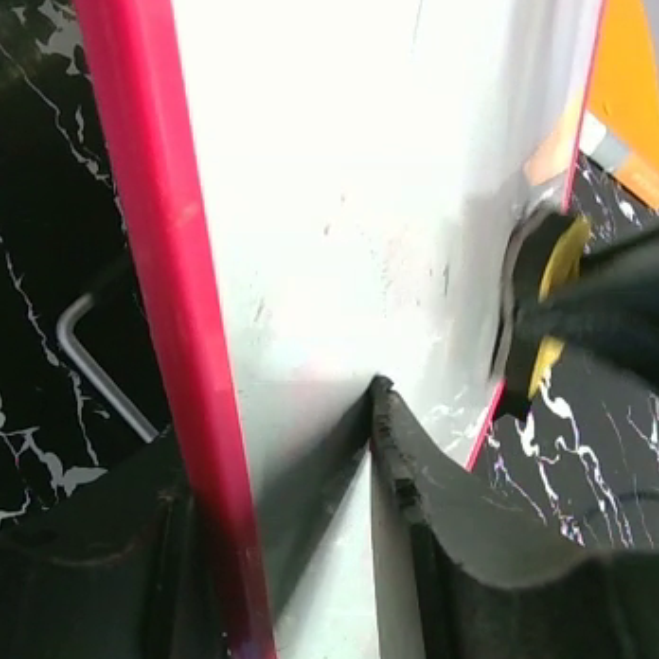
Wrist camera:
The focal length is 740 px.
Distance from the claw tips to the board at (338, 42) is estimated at 7.6 centimeters.
